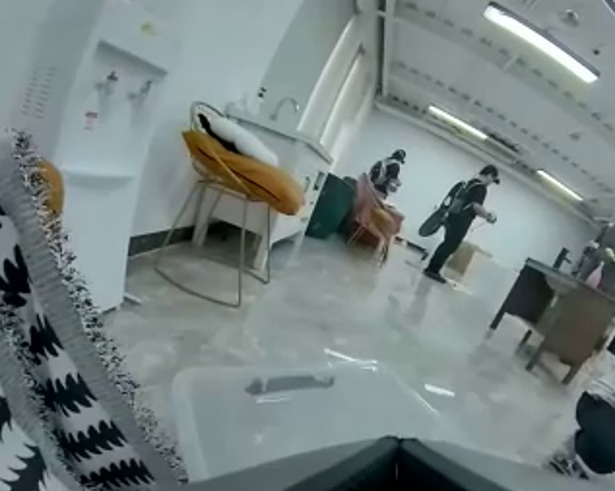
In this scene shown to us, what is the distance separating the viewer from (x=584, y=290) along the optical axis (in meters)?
1.364

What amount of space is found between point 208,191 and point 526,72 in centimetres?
369.7

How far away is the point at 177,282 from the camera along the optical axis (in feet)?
4.213

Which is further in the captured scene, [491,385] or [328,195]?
[328,195]

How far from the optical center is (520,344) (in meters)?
2.061

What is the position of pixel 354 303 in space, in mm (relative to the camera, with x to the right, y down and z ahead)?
(273, 350, 1740)

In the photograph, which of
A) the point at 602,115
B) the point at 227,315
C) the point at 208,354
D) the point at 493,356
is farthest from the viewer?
the point at 602,115

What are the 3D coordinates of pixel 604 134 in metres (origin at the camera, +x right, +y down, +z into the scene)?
(3.643, -1.695, 2.524)

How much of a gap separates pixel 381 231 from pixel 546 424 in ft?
8.593

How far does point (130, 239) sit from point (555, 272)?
2.638 meters

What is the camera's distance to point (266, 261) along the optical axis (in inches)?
69.77

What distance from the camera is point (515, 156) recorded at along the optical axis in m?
4.347

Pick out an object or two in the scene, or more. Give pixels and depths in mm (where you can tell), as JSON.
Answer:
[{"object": "chair", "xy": [243, 175], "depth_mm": 1146}, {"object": "water dispenser", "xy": [88, 98]}]

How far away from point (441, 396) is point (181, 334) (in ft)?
3.299

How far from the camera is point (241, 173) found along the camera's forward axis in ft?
3.759

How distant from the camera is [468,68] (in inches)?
134.93

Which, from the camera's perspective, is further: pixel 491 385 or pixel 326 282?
pixel 326 282

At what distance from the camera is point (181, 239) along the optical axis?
1.739 metres
